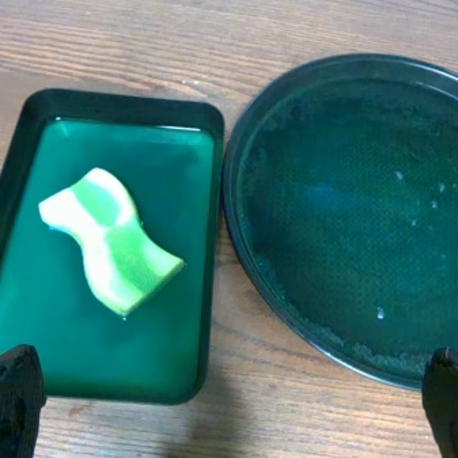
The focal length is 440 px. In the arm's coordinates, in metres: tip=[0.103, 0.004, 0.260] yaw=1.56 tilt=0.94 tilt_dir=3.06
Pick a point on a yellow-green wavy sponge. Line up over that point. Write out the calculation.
Yellow-green wavy sponge: pixel (112, 241)
Going straight down, the gripper lands at: (198, 423)
Error right in the picture: about -0.077 m
Error up in the picture: about 0.134 m
Picture right, in the arm's axes = (cos(yaw), sin(yaw)) = (cos(1.56), sin(1.56)) = (0.011, 1.000)
Picture up, in the arm's axes = (-sin(yaw), cos(yaw)) = (-1.000, 0.011)
Move = error right * picture right + error up * picture up = -0.077 * (0.011, 1.000) + 0.134 * (-1.000, 0.011) = (-0.135, -0.076) m
Goal = tip + move = (0.103, 0.004) + (-0.135, -0.076) = (-0.032, -0.072) m
Length of the move = sqrt((-0.135)^2 + (-0.076)^2) = 0.155 m
Lined up to begin with (within 0.02 m)? 0.155 >= 0.02, so no
